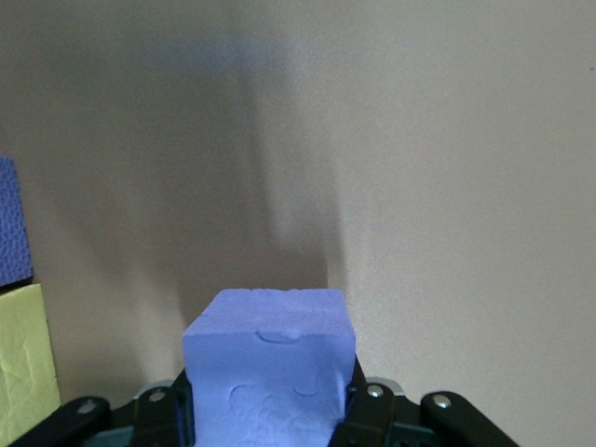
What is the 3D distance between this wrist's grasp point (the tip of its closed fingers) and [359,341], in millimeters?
53

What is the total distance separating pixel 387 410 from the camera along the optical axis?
0.341 ft

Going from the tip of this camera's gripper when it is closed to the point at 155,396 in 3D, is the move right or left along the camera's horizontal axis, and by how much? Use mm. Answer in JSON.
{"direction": "left", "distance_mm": 34}

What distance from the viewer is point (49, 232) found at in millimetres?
178

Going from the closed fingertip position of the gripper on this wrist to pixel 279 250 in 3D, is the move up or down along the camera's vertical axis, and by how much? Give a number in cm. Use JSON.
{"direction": "up", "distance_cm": 4.7}

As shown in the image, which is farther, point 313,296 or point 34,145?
point 34,145

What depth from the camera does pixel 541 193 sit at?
19.8 centimetres

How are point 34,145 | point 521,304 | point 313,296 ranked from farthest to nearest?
point 521,304
point 34,145
point 313,296

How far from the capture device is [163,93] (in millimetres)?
179

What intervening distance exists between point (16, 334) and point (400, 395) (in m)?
0.165

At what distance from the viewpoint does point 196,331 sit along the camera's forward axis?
4.53 inches

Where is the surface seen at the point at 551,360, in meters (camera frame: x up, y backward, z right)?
(-0.078, -0.204, 0.144)

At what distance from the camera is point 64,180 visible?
0.177 m

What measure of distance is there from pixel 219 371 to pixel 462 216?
0.148m

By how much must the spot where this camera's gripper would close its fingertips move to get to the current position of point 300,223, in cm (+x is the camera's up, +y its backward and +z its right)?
(6.0, -2.4, 1.1)

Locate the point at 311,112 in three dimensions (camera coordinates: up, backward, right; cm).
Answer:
(5.8, -18.6, 0.6)

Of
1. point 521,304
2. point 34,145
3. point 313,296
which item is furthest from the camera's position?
point 521,304

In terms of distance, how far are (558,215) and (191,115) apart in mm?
206

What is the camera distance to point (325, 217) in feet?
0.620

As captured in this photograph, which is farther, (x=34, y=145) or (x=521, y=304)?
(x=521, y=304)

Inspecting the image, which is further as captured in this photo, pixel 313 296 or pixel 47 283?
pixel 47 283

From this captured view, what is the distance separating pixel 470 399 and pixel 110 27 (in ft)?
0.896

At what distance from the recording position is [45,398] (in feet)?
0.568

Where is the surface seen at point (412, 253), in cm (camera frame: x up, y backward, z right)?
(-1.6, -19.4, 6.0)

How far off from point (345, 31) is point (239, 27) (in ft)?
0.176

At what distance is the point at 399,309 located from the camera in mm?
195

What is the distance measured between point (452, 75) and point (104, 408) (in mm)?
211
